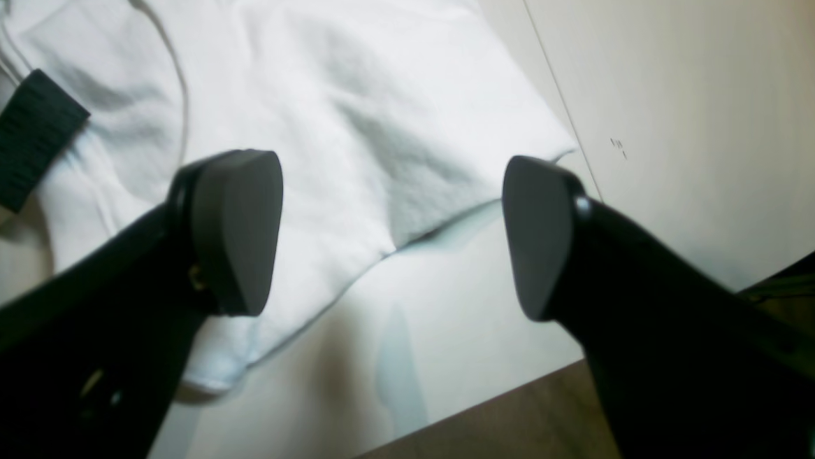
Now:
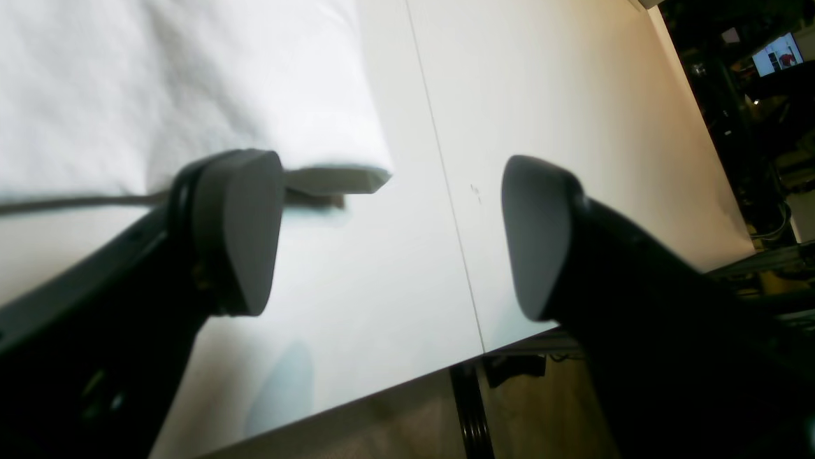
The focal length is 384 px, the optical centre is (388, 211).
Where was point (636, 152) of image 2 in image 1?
out of view
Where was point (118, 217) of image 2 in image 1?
hidden
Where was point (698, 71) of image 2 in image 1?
out of view
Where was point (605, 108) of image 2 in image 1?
out of view
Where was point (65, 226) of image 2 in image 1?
hidden
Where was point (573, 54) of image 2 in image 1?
out of view
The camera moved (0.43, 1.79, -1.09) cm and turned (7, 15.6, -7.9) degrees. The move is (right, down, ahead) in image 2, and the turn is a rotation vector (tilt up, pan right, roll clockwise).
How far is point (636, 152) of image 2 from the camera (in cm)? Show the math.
Same point in image 1: out of view, so can't triangulate
Estimated depth ≈ 50.4 cm
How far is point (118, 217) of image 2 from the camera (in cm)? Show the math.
Same point in image 1: hidden, so can't triangulate
Estimated depth ≈ 15.3 cm
